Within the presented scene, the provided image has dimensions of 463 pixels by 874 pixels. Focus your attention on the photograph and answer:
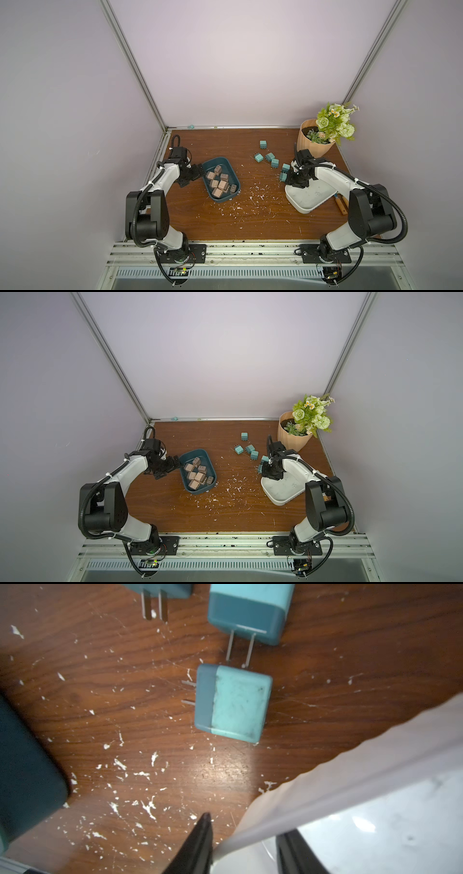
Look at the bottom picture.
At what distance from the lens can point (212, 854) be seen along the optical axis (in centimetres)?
8.0

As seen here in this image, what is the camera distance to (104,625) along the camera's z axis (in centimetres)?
13.8

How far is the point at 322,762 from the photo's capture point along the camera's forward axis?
0.123m

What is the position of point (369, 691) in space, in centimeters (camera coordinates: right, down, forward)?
(8.5, -2.2, 10.2)

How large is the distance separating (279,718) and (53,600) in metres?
0.219

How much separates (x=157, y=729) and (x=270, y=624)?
0.129 metres

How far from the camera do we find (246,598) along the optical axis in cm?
8.4

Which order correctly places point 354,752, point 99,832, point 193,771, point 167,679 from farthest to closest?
point 99,832 > point 193,771 > point 167,679 > point 354,752

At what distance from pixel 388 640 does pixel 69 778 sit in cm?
35.7

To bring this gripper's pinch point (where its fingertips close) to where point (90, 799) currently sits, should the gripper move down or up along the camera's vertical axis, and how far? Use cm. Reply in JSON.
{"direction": "down", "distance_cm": 3.8}

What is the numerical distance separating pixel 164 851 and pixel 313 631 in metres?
0.274

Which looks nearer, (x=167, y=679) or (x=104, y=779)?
(x=167, y=679)

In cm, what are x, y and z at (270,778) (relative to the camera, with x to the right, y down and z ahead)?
(3.1, 3.9, 14.0)

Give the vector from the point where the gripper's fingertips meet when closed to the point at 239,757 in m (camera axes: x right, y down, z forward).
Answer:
(0.000, -0.029, 0.047)

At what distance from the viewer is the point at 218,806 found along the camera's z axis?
16.4 centimetres

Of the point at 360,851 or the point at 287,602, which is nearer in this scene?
the point at 287,602

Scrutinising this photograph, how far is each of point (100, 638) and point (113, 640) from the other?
0.015 metres

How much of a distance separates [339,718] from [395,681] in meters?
0.035

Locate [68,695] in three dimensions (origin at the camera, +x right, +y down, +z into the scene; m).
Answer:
(-0.179, -0.034, 0.174)

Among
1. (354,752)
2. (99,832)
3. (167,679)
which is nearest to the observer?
(354,752)

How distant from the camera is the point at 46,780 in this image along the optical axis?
0.199 m

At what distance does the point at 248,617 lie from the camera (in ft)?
0.284

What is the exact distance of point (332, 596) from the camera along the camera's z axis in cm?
9.4

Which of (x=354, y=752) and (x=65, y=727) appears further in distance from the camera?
(x=65, y=727)

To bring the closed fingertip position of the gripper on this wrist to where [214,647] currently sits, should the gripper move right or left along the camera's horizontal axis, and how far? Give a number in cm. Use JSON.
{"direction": "left", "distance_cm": 2.0}

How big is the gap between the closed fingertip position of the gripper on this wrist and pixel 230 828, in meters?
0.086

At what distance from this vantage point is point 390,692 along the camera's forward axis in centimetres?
10.0
